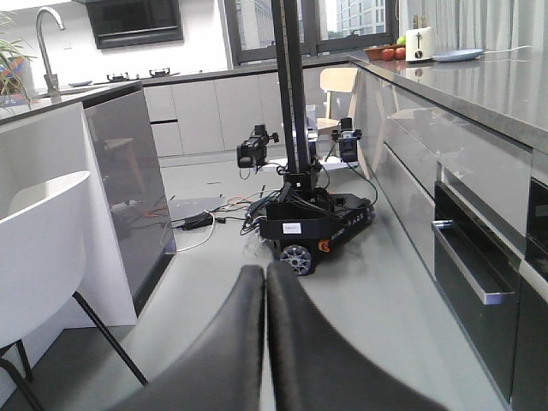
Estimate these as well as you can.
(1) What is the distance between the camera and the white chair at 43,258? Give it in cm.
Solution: Roughly 96.9 centimetres.
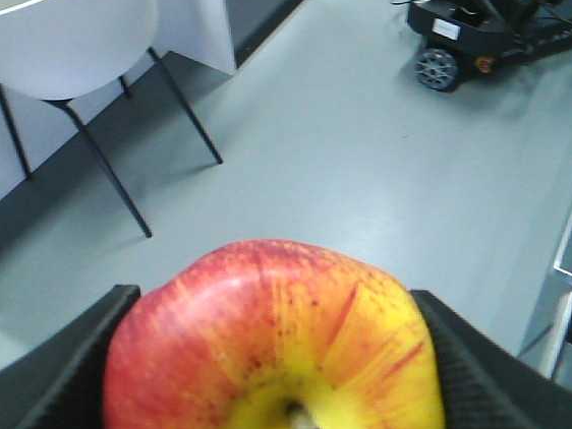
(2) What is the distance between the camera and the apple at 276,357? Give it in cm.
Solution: Roughly 9.7 centimetres.
